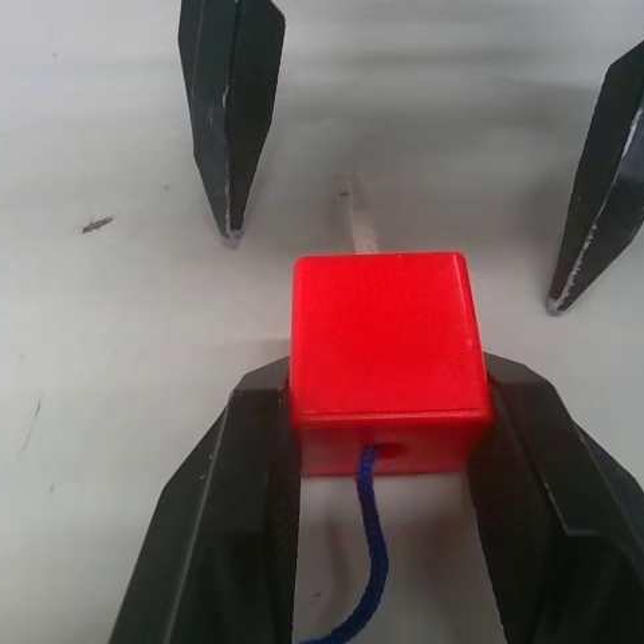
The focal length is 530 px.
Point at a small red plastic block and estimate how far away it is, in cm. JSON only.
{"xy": [387, 361], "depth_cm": 7.8}
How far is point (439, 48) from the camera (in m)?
0.159
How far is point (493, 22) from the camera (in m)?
0.166
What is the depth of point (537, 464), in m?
0.064
